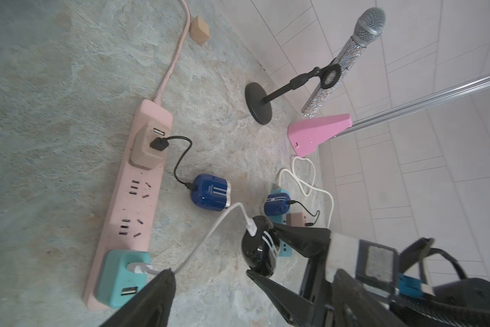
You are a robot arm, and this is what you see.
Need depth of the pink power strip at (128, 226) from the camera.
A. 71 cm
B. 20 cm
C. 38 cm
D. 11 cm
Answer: B. 20 cm
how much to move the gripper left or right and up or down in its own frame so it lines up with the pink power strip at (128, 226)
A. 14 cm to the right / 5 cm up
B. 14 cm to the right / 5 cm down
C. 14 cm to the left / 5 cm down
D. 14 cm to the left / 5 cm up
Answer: C. 14 cm to the left / 5 cm down
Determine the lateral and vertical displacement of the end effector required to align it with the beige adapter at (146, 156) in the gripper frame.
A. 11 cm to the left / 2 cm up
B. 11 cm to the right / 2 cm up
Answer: A. 11 cm to the left / 2 cm up
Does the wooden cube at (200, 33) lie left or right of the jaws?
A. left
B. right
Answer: A. left
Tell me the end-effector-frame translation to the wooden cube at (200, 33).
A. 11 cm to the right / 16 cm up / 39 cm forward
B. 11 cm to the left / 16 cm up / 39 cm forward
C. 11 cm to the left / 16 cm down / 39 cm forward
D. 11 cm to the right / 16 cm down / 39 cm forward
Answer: B. 11 cm to the left / 16 cm up / 39 cm forward
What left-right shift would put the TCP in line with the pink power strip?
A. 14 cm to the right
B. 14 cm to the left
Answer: B. 14 cm to the left
